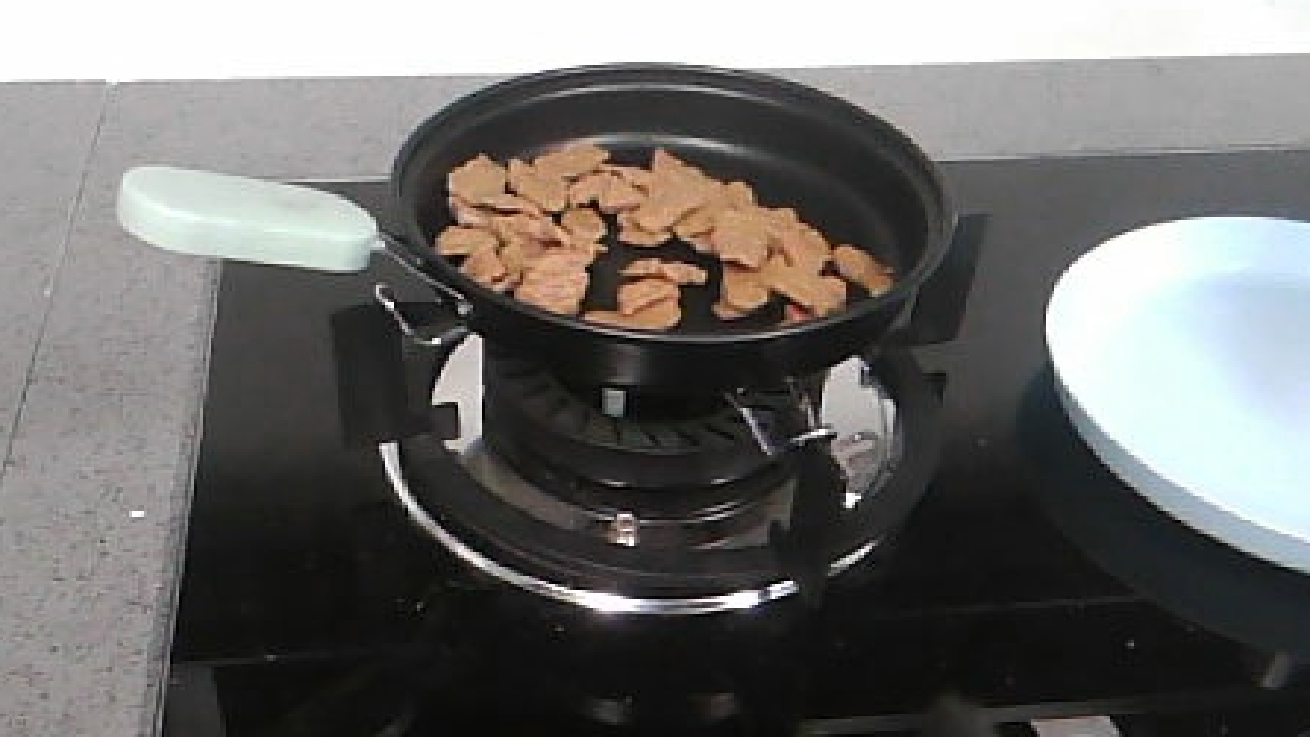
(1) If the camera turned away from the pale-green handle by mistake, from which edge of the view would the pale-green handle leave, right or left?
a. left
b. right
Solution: a
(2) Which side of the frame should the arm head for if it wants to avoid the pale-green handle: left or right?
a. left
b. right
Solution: b
